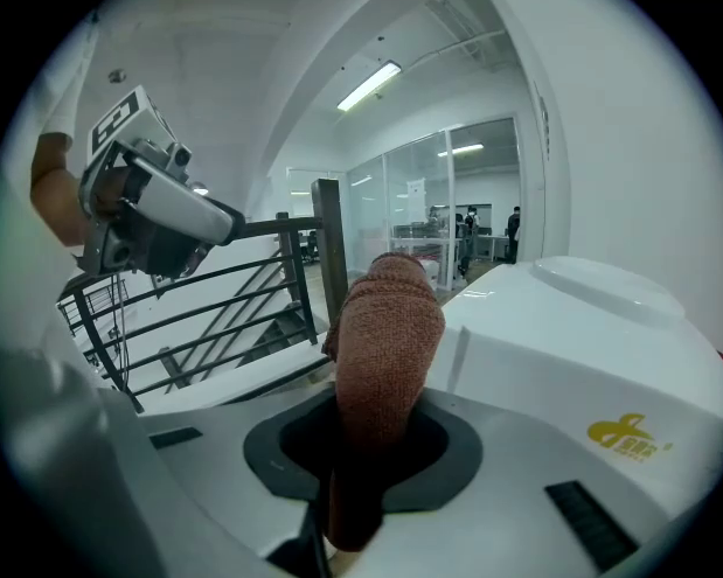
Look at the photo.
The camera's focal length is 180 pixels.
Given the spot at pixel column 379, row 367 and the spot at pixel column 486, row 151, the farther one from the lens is the spot at pixel column 486, row 151.
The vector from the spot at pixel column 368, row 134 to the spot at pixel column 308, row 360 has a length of 4.0 m.
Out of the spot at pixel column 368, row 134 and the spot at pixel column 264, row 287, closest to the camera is the spot at pixel column 264, row 287.
